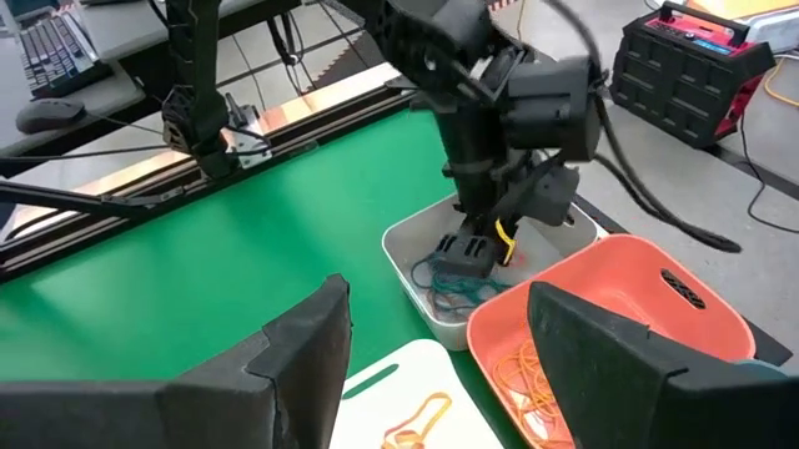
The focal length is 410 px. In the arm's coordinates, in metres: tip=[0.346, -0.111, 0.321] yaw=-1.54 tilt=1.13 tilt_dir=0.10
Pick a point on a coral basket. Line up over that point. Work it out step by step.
Coral basket: pixel (649, 299)
Going straight down, the gripper lands: below the image
Error right in the image: about 0.193 m
Error up in the image: about 0.164 m
Image right, in the arm's axes = (cos(yaw), sin(yaw)) = (cos(-1.54), sin(-1.54)) = (0.031, -1.000)
Image up, in the arm's axes = (-sin(yaw), cos(yaw)) = (1.000, 0.031)
Move = error right * image right + error up * image up = 0.193 * (0.031, -1.000) + 0.164 * (1.000, 0.031) = (0.170, -0.188) m
Goal = tip + move = (0.346, -0.111) + (0.170, -0.188) = (0.516, -0.299) m
Length of the move = sqrt(0.170^2 + (-0.188)^2) = 0.253 m
Already lined up (within 0.02 m)? 0.253 >= 0.02, so no
